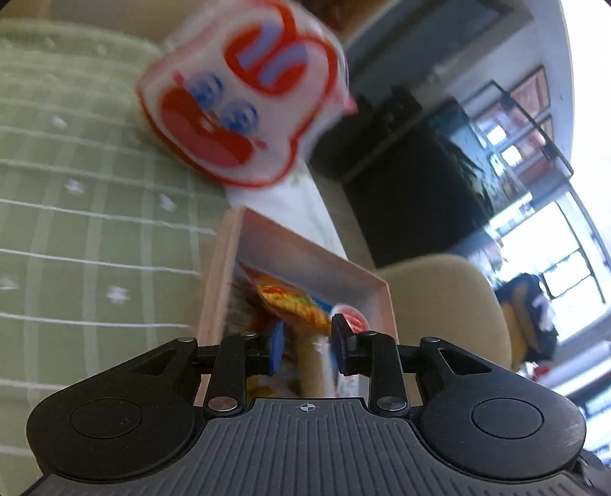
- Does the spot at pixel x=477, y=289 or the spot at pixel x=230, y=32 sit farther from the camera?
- The spot at pixel x=477, y=289
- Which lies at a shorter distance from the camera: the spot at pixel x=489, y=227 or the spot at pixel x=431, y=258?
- The spot at pixel x=431, y=258
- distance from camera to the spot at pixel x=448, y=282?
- 24 inches
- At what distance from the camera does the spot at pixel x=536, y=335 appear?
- 61 inches
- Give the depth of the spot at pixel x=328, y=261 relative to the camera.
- 11 inches
